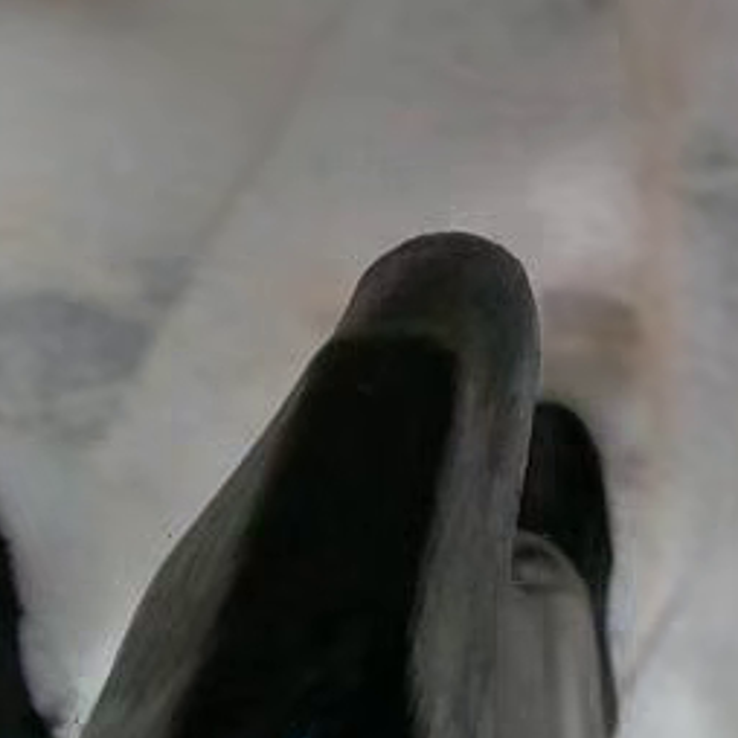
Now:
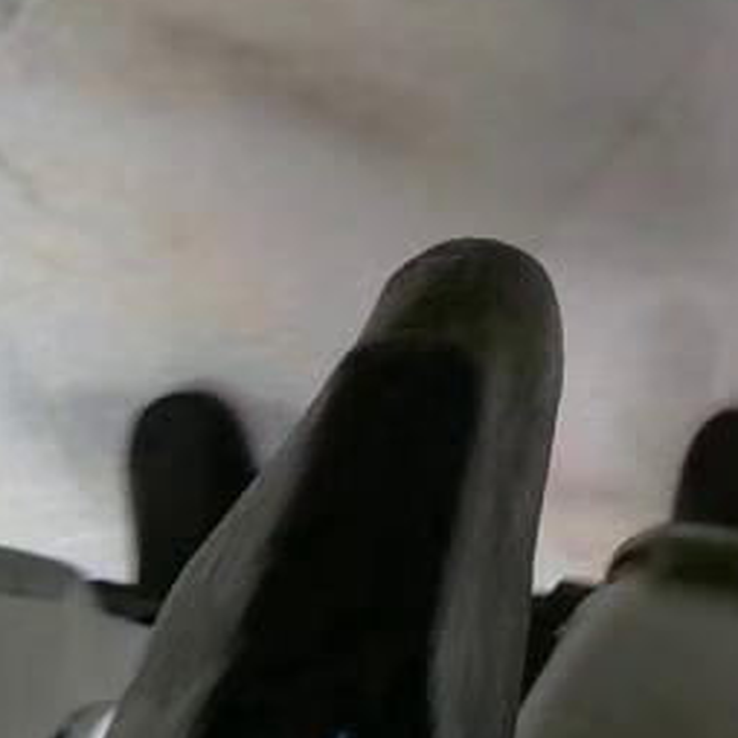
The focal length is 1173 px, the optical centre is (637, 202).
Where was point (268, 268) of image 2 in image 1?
[25, 160]
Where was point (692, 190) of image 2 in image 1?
[438, 17]
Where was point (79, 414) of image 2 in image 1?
out of view
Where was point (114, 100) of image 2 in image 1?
out of view
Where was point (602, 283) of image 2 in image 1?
[363, 121]
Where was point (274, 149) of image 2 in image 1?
[12, 40]
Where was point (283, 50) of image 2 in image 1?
out of view
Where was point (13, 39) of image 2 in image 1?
out of view
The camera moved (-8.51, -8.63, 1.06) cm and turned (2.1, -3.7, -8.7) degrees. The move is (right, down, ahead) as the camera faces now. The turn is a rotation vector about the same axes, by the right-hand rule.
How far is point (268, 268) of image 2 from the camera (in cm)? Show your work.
In image 1: (25, 160)
Lens distortion: small
Without the rotation = (25, 160) rotated by (-2.1, 3.7, 8.7) degrees = (129, 120)
Disparity in y = 120 - 268 = -148 px
Pixels from centre = 120 - 202 = -82 px
Depth = (focal length * move down - pixels from centre * move ahead) / disparity = (1173 * (-8.63) - (-82) * 1.06) / (-148) = (-10122.99 - (-86.92)) / (-148) = -10036.07 / (-148) = 67.8 cm
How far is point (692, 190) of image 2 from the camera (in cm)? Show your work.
In image 1: (438, 17)
Lens distortion: small
Without the rotation = (438, 17) rotated by (-2.1, 3.7, 8.7) degrees = (542, 40)
Disparity in x = 542 - 692 = -150 px
Pixels from centre = 542 - 637 = -95 px
Depth = (focal length * move right - pixels from centre * move ahead) / disparity = (1173 * (-8.51) - (-95) * 1.06) / (-150) = (-9982.23 - (-100.7)) / (-150) = -9881.53 / (-150) = 65.9 cm
